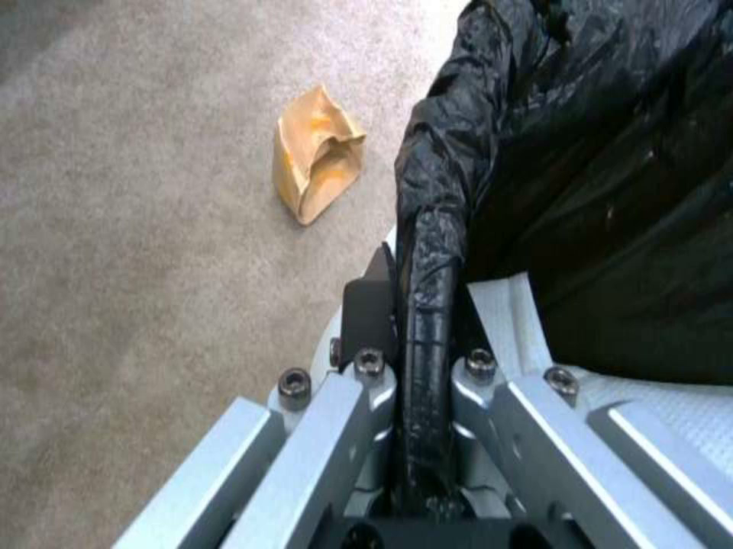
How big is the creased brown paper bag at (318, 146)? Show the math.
Actual size: about 14.3 cm
Opposite edges: (275, 185), (351, 118)
Size in the image = sqrt((351 - 275)^2 + (185 - 118)^2) = 101 px
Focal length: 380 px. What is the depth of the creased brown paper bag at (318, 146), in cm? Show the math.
Distance = focal length * actual size / size in the image = 380 * 14.3 / 101 = 53.8 cm
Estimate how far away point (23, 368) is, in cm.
39.0
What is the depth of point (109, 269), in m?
0.457
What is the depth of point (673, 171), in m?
0.174
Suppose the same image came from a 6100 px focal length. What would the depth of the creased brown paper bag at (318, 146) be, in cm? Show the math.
Distance = focal length * actual size / size in the image = 6100 * 14.3 / 101 = 863.7 cm
